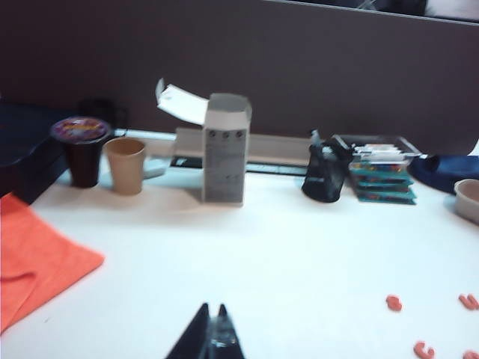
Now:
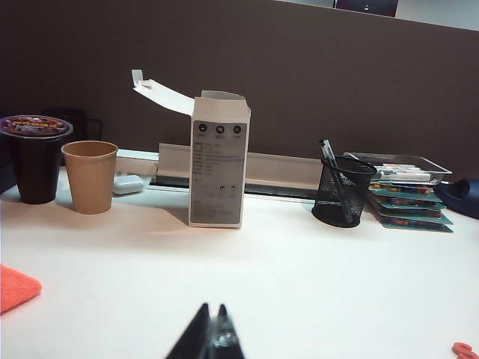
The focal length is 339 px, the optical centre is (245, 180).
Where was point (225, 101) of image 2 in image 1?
[228, 114]
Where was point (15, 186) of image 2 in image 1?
[66, 172]
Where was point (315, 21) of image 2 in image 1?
[309, 19]
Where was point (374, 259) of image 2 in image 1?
[345, 230]
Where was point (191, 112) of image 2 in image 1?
[202, 122]
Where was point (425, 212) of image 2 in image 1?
[395, 188]
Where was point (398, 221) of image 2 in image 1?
[371, 196]
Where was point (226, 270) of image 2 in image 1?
[231, 241]
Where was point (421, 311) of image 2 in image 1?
[371, 271]
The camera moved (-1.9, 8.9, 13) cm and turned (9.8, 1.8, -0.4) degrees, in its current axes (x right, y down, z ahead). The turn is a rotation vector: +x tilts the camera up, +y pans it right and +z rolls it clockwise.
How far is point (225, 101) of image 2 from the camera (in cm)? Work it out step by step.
Same point in image 1: (228, 114)
Lens distortion: small
With the camera's turn undone = (228, 114) rotated by (-9.8, -1.8, 0.4) degrees = (218, 173)
Disparity in y = 173 - 101 = 72 px
Pixels from centre = 173 - 180 = -7 px
Depth = (focal length * move down - pixels from centre * move ahead) / disparity = (339 * 8.9 - (-7) * 13) / 72 = (3017.1 - (-91)) / 72 = 3108.1 / 72 = 43.2 cm
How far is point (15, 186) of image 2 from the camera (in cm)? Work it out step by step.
Same point in image 1: (66, 172)
Lens distortion: small
With the camera's turn undone = (66, 172) rotated by (-9.8, -1.8, 0.4) degrees = (50, 229)
Disparity in y = 229 - 186 = 43 px
Pixels from centre = 229 - 180 = 49 px
Depth = (focal length * move down - pixels from centre * move ahead) / disparity = (339 * 8.9 - 49 * 13) / 43 = (3017.1 - 637) / 43 = 2380.1 / 43 = 55.4 cm
